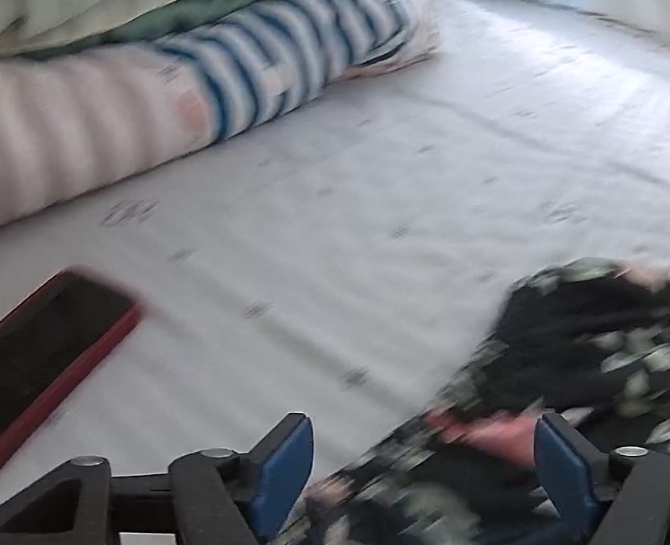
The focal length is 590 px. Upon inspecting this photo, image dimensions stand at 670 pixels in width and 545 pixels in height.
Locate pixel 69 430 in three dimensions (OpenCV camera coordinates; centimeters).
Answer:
(-15.6, 8.9, 31.0)

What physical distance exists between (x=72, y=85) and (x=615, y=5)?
1.55 m

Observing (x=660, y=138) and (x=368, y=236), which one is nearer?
(x=368, y=236)

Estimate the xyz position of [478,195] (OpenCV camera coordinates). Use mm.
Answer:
(136, -75, 556)

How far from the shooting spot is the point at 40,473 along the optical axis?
0.28m

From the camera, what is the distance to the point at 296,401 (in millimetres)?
340

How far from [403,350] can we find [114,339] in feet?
0.62

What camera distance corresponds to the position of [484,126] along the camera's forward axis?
697 mm

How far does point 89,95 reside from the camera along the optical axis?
46.7 centimetres

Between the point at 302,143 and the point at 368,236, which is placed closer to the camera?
the point at 368,236

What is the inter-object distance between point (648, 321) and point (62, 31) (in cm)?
54.9

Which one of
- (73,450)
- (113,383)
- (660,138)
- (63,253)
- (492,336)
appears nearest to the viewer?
(73,450)

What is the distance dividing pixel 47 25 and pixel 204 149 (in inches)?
8.34

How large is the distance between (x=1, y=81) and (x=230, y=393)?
32.0 cm

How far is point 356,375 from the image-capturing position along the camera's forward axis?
0.36m

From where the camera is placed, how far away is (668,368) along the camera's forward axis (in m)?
0.35

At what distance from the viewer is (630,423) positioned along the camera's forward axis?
31.3 cm

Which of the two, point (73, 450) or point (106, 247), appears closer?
point (73, 450)

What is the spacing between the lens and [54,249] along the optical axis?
17.34 inches

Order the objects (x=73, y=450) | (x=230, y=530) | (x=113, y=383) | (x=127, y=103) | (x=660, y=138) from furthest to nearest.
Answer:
(x=660, y=138), (x=127, y=103), (x=113, y=383), (x=73, y=450), (x=230, y=530)

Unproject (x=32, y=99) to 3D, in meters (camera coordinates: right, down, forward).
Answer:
(-0.254, -0.140, 0.430)

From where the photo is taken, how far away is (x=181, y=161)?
22.26 inches

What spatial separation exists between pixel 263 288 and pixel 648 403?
0.27 meters
